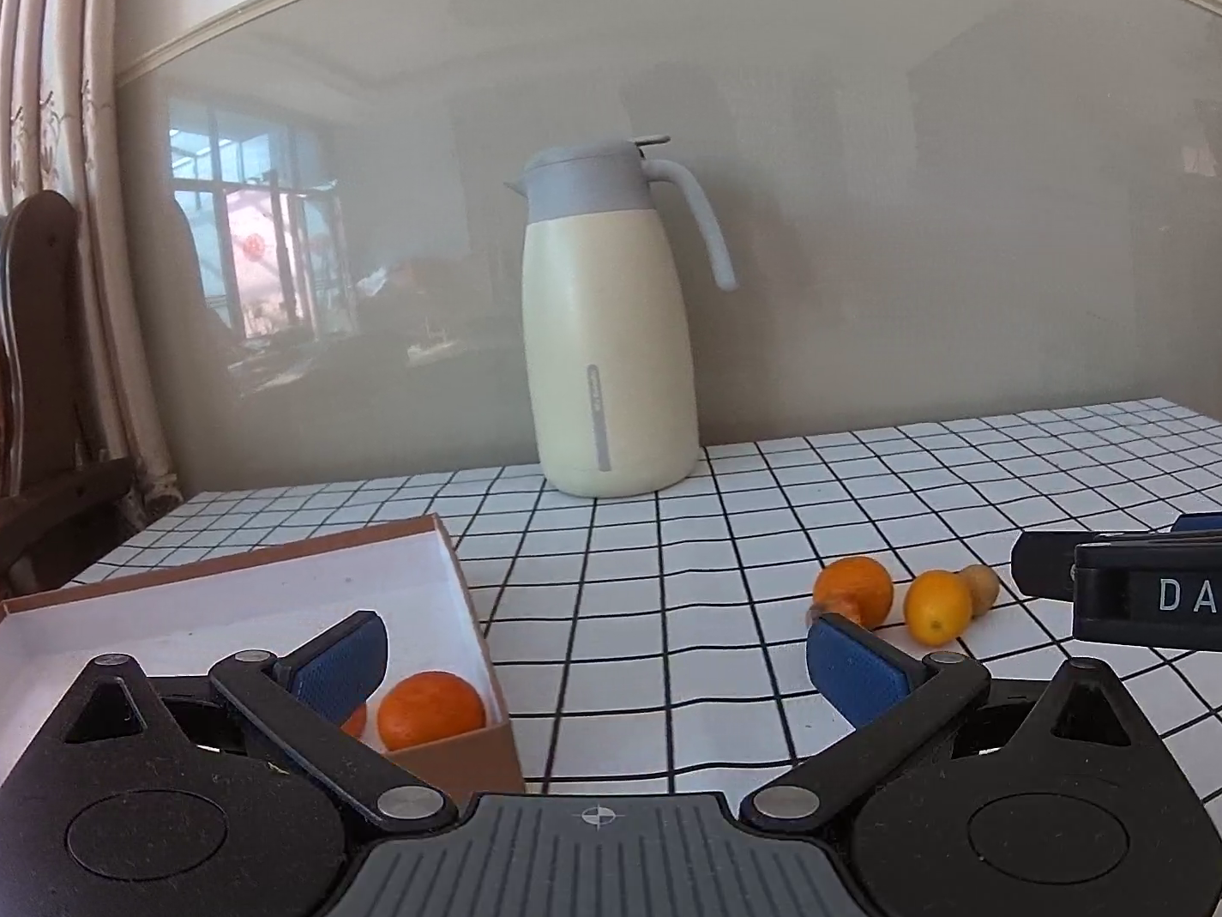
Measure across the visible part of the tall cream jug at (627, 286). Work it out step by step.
Physical size: about 26.8 cm
Endpoints: (615, 139), (646, 491)
Size in the image = sqrt((646 - 615)^2 + (491 - 139)^2) = 353 px
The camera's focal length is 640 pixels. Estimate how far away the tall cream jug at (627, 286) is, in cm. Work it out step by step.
Depth = focal length * physical size / size in the image = 640 * 26.8 / 353 = 48.6 cm
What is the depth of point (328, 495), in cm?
58.9
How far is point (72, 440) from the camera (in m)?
0.551
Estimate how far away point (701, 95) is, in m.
0.525
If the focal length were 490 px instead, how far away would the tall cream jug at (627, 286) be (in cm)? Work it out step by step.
Depth = focal length * physical size / size in the image = 490 * 26.8 / 353 = 37.2 cm
